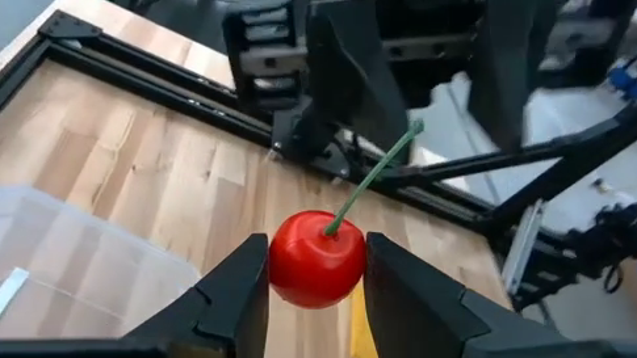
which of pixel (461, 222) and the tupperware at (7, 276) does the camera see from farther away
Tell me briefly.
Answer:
Pixel (461, 222) is further.
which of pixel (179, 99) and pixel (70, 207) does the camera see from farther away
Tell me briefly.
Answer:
Pixel (179, 99) is further.
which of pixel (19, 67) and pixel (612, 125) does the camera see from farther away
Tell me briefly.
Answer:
Pixel (612, 125) is further.
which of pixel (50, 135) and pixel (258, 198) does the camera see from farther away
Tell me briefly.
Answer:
Pixel (258, 198) is further.
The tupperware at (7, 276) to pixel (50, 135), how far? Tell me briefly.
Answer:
approx 16.8 cm
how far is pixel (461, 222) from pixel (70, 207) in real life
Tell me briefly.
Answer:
About 60.7 cm.
